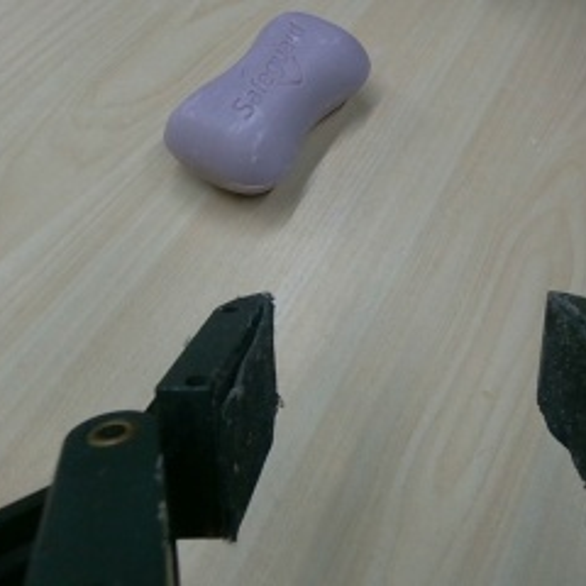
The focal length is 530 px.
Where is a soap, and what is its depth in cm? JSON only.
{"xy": [267, 101], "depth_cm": 19.7}
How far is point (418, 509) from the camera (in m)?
0.163
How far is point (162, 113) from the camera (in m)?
0.233
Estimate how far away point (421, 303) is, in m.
0.199
